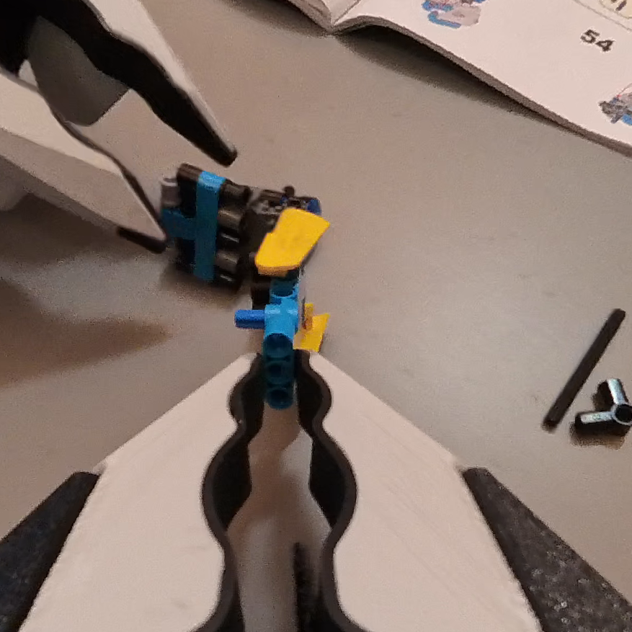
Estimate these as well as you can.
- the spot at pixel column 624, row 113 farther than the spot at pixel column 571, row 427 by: 3 in
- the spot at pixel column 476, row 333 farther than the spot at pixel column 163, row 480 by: 4 in
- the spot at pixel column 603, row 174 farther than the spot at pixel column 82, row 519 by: 6 in
